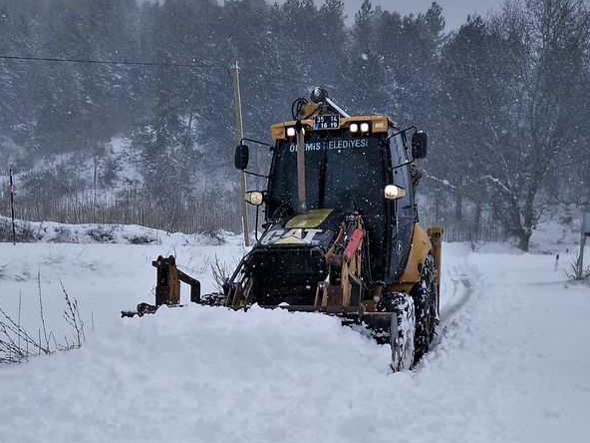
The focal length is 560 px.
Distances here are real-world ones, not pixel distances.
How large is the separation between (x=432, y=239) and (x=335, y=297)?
154 inches

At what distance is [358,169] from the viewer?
5850 mm

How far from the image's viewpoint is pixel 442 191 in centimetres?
3156

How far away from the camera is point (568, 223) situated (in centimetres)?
2777

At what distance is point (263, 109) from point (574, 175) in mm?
17766

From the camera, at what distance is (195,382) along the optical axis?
11.3 ft

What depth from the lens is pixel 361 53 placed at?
37.2 m

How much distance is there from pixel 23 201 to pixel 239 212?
8654 mm

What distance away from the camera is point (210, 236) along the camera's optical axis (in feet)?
51.4

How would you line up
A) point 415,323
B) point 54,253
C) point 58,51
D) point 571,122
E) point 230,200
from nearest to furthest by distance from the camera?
1. point 415,323
2. point 54,253
3. point 571,122
4. point 230,200
5. point 58,51

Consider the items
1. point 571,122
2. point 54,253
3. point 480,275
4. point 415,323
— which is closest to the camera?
point 415,323

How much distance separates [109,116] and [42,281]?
37491 mm

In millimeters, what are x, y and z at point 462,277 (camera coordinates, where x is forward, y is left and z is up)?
(13665, -4088, -1371)

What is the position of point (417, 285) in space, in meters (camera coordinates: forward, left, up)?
(6.06, -1.32, -0.69)

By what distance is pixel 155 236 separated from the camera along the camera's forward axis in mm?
13551

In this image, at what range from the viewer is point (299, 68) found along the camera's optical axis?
36084 mm

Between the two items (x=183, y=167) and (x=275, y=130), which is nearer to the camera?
(x=275, y=130)

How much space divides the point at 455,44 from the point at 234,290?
2902cm

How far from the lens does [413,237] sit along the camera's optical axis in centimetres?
664

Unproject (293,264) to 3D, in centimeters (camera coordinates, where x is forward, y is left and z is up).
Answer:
(483, 1, -37)

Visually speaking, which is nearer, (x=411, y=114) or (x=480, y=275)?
(x=480, y=275)

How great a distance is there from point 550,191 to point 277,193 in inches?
1033

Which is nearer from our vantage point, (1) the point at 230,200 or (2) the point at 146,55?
(1) the point at 230,200
